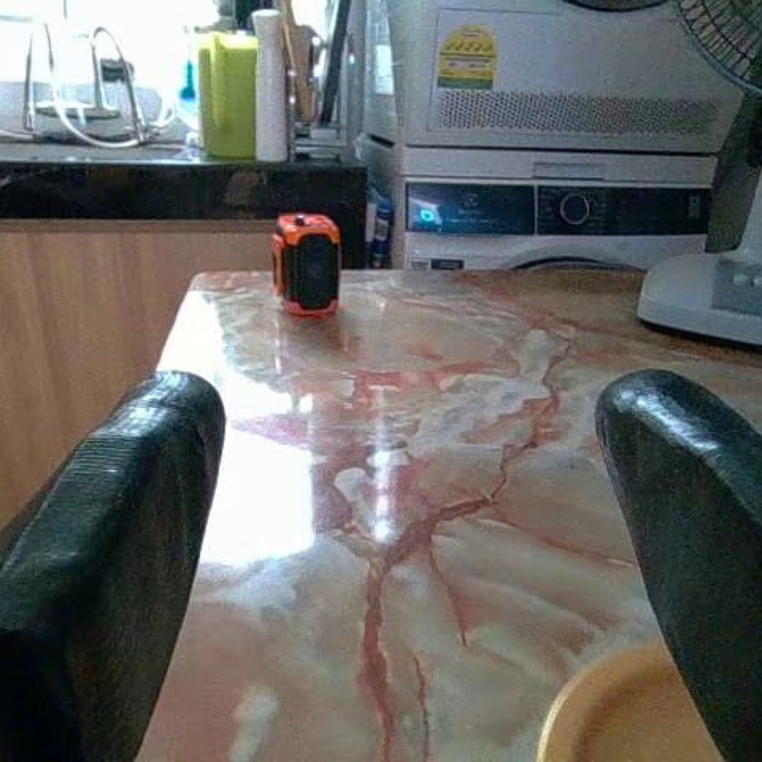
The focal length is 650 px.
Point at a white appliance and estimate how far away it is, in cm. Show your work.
Pixel: (526, 119)
Endpoints: (362, 134), (726, 134)
Span in the image = 726 − 362 = 364 px
Actual span ≈ 57.1 cm
Depth = focal length × actual span ÷ span in the image = 650 × 57.1 ÷ 364 = 102.0 cm
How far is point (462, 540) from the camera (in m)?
0.33
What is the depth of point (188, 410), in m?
0.09
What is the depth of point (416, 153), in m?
0.97
